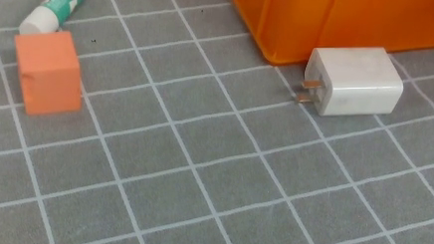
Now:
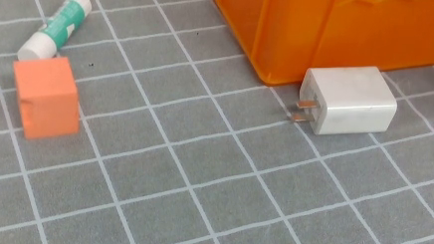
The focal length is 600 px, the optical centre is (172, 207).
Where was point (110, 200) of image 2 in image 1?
[112, 178]
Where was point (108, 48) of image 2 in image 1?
[112, 24]
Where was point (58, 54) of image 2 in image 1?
[60, 29]
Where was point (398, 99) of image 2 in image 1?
[404, 81]
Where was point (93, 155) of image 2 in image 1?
[94, 133]
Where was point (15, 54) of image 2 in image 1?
[17, 28]
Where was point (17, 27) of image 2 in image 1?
[19, 1]
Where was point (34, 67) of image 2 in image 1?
[35, 41]
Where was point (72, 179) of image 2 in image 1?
[73, 156]
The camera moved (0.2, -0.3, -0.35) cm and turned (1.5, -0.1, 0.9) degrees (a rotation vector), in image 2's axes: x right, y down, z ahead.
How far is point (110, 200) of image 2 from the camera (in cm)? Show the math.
In image 1: (112, 178)
Lens distortion: small
Without the rotation = (112, 178) rotated by (-1.5, 0.1, -0.9) degrees = (113, 195)
Shift in y = 195 - 200 = -5 px, too small to triangulate
Depth: about 37.7 cm
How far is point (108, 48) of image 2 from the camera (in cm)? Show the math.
In image 1: (112, 24)
Lens distortion: small
Without the rotation = (112, 24) rotated by (-1.5, 0.1, -0.9) degrees = (111, 42)
Shift in y = 42 - 48 = -6 px, too small to triangulate
Depth: about 47.1 cm
